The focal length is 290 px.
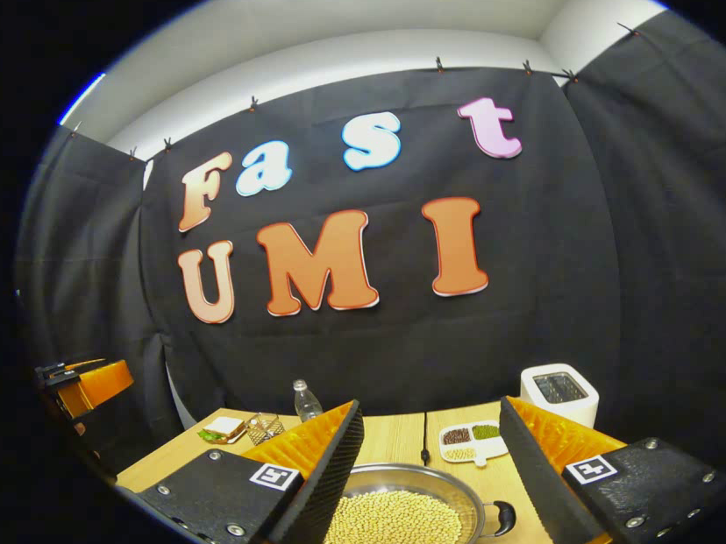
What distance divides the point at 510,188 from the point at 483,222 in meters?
0.151

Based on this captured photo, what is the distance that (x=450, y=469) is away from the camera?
0.394m

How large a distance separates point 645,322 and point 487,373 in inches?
21.04

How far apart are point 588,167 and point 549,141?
0.558ft

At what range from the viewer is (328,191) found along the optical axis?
79.9 centimetres

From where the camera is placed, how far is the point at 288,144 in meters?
0.834

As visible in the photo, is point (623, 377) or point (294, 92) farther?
point (294, 92)

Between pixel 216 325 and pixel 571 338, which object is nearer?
pixel 571 338

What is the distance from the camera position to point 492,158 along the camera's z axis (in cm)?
70.6

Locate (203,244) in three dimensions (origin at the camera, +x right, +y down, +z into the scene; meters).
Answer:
(-0.573, -0.110, 0.868)

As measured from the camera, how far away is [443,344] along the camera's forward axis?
72.2 centimetres

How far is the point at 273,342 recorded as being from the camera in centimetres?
81.9

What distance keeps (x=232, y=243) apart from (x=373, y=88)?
76.6 centimetres

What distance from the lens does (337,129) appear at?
80.4cm

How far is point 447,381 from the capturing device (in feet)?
2.347

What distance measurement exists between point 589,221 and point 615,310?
1.133ft

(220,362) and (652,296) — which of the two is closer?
(652,296)

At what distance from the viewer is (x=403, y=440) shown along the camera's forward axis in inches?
21.70

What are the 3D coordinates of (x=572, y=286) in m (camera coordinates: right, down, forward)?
(0.606, 0.046, 0.646)

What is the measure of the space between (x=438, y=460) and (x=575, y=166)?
1.022 metres

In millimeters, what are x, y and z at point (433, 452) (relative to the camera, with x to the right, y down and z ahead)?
(127, 443, 470)
